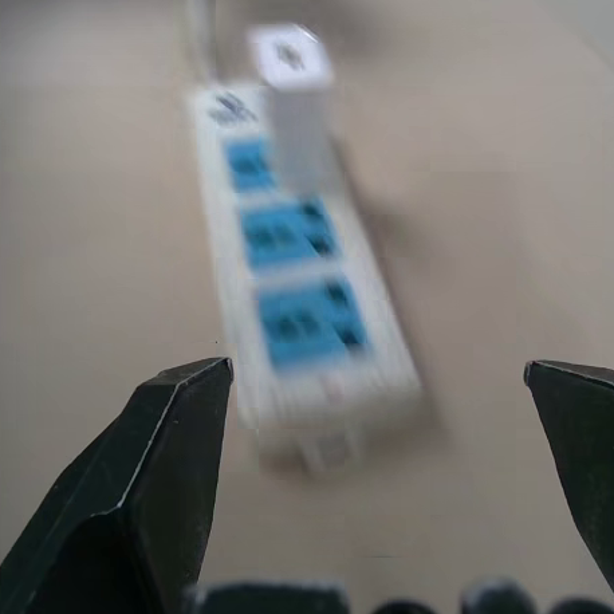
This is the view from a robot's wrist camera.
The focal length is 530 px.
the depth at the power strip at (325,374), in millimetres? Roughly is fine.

168 millimetres

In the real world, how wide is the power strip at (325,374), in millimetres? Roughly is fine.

59 millimetres

